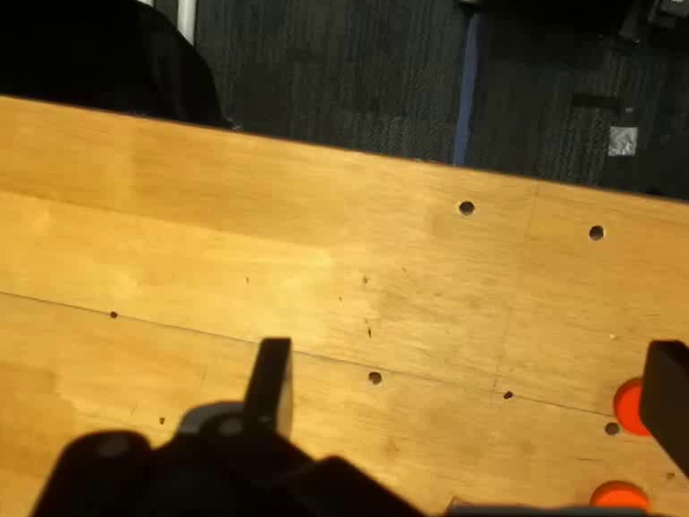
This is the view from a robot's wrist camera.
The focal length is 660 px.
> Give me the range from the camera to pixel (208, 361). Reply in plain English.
Estimated at 18.7 inches.
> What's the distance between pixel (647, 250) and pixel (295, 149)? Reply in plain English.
Close to 9.0 inches.
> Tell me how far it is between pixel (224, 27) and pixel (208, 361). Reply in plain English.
It's about 38.6 inches.
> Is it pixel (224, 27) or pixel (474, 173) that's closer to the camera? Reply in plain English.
Going with pixel (474, 173).
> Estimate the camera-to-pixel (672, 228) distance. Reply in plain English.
The camera is 15.6 inches from pixel (672, 228).
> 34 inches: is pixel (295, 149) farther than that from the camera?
no
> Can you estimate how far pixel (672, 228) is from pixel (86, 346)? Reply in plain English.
~16.1 inches
